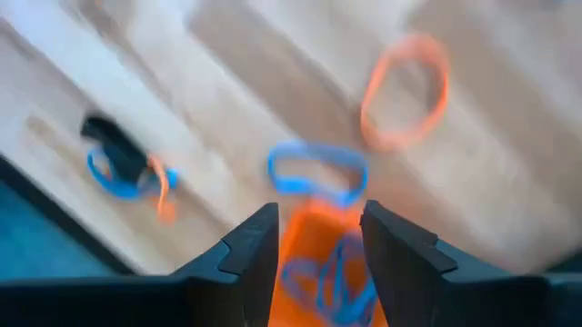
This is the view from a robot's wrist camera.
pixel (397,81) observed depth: 190 millimeters
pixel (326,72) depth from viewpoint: 194 millimeters
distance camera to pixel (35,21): 207 millimeters
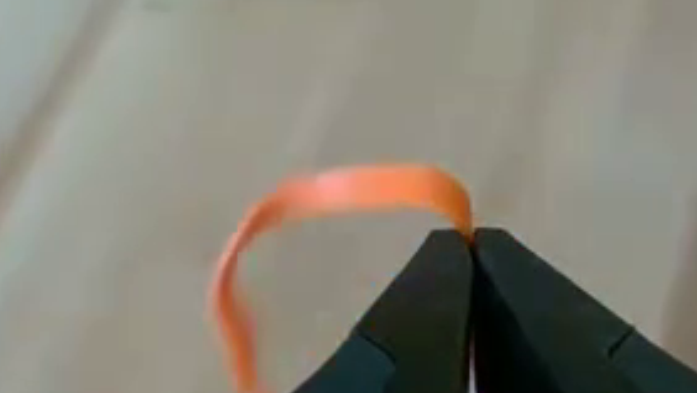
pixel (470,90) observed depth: 285 millimeters
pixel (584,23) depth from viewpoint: 288 millimeters
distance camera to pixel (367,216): 279 millimeters
